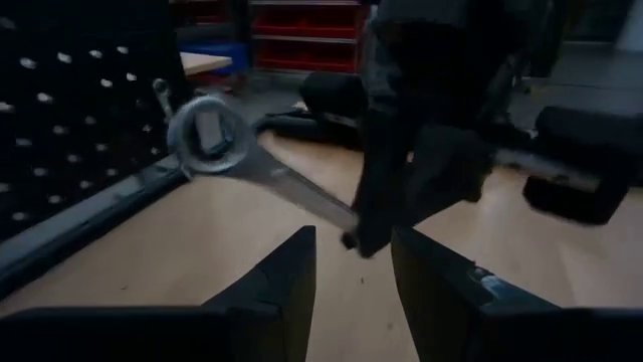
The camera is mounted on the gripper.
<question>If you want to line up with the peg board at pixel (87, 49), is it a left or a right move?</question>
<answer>Left</answer>
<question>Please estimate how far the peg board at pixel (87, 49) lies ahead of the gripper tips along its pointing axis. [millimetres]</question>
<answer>268 millimetres</answer>
